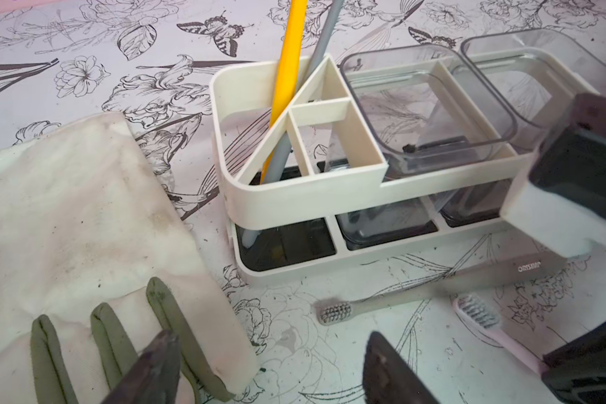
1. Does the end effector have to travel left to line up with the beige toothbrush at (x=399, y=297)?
No.
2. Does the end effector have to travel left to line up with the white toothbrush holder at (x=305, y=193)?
No.
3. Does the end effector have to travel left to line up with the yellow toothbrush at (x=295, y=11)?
No.
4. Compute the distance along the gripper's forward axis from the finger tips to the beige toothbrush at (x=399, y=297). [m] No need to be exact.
0.09 m.
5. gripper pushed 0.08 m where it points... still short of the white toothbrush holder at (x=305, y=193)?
No.
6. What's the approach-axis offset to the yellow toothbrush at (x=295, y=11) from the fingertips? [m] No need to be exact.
0.11 m.
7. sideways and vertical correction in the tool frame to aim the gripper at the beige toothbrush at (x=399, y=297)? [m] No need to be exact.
Right 0.08 m, down 0.08 m.
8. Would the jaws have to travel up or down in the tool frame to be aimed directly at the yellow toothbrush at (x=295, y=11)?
Up.
